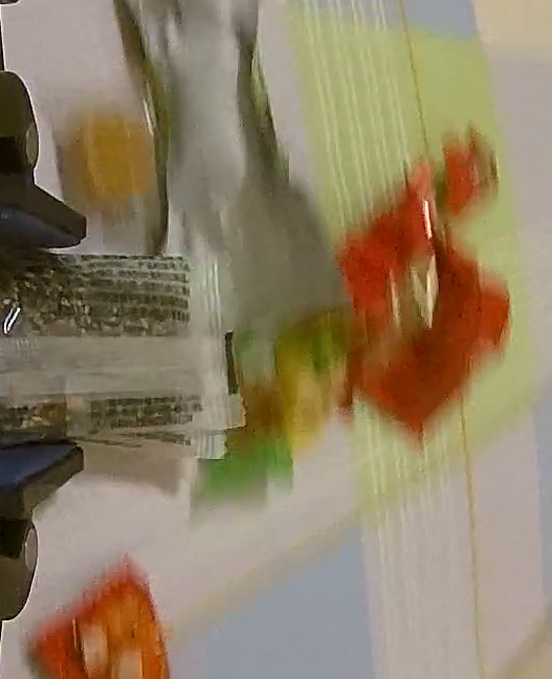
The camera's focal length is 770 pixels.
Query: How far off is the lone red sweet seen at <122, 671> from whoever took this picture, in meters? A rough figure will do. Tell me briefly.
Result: 0.17 m or so.
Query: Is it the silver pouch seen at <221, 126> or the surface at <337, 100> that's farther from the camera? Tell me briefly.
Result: The surface at <337, 100> is farther.
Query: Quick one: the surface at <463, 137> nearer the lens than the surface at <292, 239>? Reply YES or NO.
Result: NO
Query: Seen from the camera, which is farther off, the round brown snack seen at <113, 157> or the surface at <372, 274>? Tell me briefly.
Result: The surface at <372, 274>, by depth.
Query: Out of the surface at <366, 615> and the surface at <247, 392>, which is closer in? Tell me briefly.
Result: It looks like the surface at <247, 392> is nearer.
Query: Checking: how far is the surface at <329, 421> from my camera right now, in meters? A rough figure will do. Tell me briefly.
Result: Depth: 0.25 m.
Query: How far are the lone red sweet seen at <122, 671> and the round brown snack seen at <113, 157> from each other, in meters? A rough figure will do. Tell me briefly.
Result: 0.12 m
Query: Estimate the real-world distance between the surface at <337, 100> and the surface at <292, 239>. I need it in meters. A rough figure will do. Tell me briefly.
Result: That's roughly 0.09 m.
